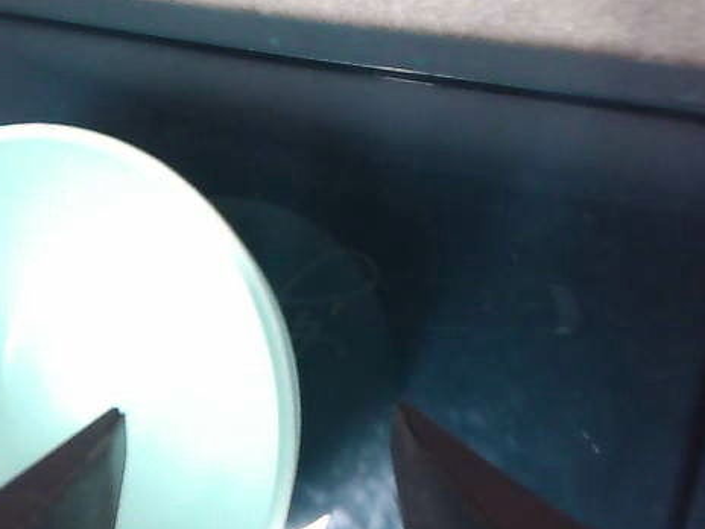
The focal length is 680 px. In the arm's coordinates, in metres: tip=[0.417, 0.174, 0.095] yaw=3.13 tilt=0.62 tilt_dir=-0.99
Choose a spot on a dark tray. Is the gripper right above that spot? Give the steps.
Dark tray: pixel (517, 283)
Going straight down, the gripper lands at: (271, 425)
Error right in the picture ≈ 0.044 m
Error up in the picture ≈ 0.031 m
Picture right, in the arm's axes = (cos(yaw), sin(yaw)) = (cos(3.13), sin(3.13)) = (-1.000, 0.012)
Picture up, in the arm's axes = (-sin(yaw), cos(yaw)) = (-0.012, -1.000)
Move = error right × picture right + error up × picture up = 0.044 × (-1.000, 0.012) + 0.031 × (-0.012, -1.000) = (-0.044, -0.030) m
Target = tip + move = (0.417, 0.174) + (-0.044, -0.030) = (0.373, 0.144) m
Length of the move = √((-0.044)² + (-0.030)²) = 0.053 m
Lined up (within 0.02 m)? 0.053 ≥ 0.02, so no
